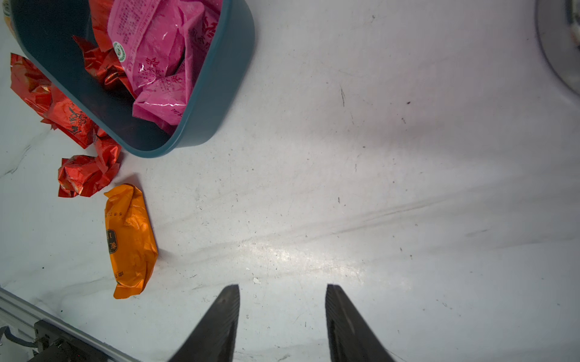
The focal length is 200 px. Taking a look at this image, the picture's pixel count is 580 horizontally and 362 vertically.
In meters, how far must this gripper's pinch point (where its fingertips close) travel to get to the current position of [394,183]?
0.129

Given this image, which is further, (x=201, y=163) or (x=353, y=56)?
(x=201, y=163)

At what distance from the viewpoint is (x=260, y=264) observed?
223 mm

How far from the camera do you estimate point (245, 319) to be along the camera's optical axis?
0.239 m

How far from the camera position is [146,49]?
175mm

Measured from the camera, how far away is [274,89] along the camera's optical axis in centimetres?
19.2

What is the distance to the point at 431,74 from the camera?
15.3cm

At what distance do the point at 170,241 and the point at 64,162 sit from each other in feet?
0.566

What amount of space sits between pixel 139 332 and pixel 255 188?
0.974 feet

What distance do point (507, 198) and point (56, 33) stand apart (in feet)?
1.514

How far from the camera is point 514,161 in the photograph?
0.145m

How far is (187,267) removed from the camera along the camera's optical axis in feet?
0.848

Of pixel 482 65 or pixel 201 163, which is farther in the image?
pixel 201 163

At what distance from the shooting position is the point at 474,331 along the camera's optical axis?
16.6 centimetres

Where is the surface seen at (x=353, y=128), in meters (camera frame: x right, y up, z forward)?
(0.060, 0.042, 0.175)

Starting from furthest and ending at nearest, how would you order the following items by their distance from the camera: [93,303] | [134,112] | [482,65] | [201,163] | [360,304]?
[93,303] → [201,163] → [360,304] → [134,112] → [482,65]

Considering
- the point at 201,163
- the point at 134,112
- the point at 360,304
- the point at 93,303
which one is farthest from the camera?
the point at 93,303

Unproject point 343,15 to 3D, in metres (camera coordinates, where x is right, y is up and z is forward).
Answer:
(0.049, 0.126, 0.166)

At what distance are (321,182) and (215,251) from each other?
147 mm

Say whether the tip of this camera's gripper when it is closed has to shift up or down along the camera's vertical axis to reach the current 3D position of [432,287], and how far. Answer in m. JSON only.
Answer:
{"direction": "down", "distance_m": 0.033}

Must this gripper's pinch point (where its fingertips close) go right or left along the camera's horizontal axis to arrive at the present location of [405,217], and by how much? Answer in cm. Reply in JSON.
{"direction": "right", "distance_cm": 10.1}

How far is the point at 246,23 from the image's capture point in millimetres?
163

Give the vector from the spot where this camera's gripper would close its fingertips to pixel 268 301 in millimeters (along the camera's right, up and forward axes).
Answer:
(-19, -74, 131)

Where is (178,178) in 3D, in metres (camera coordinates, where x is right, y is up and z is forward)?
(-0.127, 0.003, 0.244)

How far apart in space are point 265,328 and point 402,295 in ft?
0.493

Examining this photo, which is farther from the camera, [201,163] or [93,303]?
[93,303]
